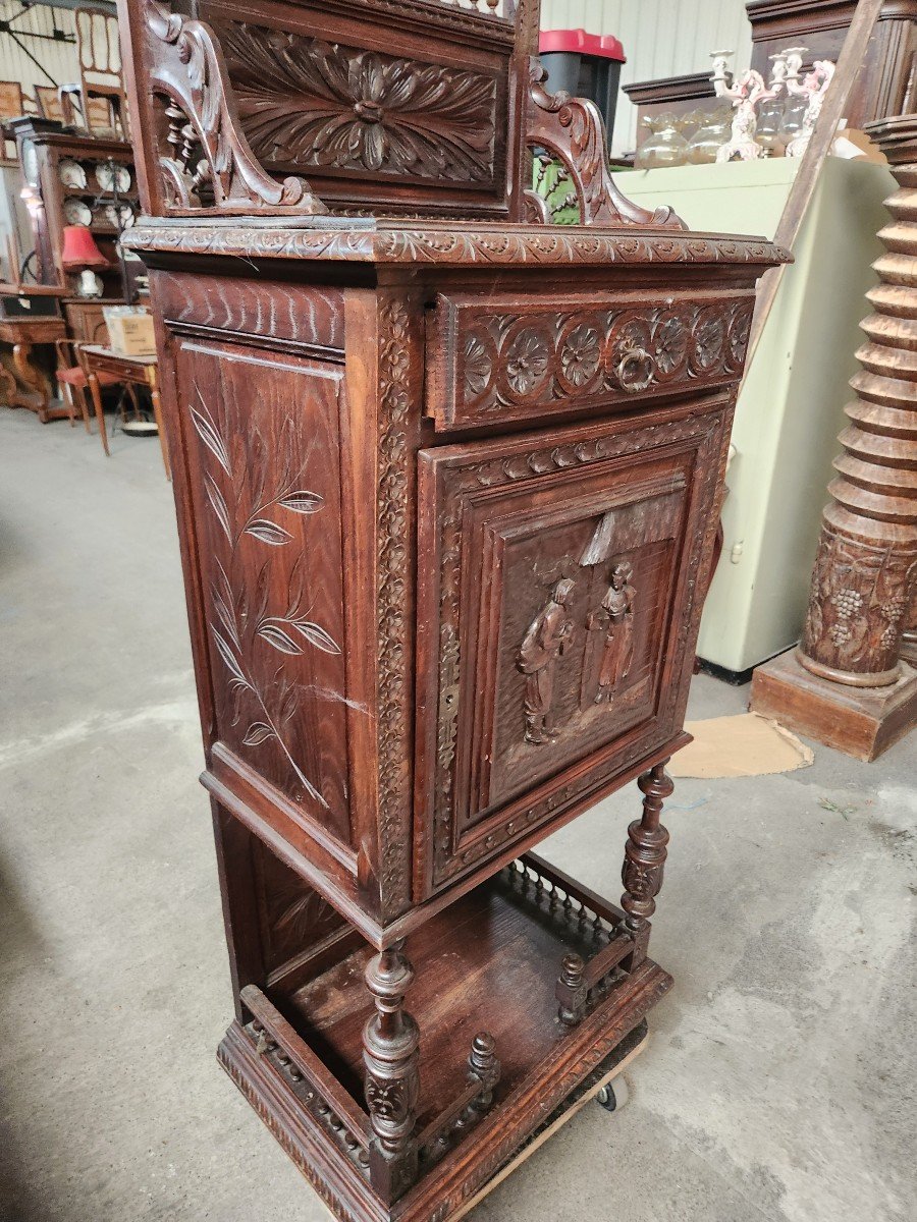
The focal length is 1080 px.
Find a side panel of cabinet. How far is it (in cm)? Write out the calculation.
Location: (268, 556)
Endpoints: (238, 277), (317, 884)
Apparent span = sqrt((317 - 238)^2 + (884 - 277)^2) = 612 px
Physical span ≈ 68.4 cm
Depth = focal length * physical span / apparent span = 1080 * 68.4 / 612 = 120.7 cm
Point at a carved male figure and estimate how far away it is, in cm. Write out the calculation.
Location: (544, 661)
Endpoints: (532, 741), (557, 581)
Apparent span = sqrt((557 - 532)^2 + (741 - 581)^2) = 162 px
Physical span ≈ 18.8 cm
Depth = focal length * physical span / apparent span = 1080 * 18.8 / 162 = 125.3 cm
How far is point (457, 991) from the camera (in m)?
1.725
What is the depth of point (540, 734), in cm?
129.9
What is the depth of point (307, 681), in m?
1.201
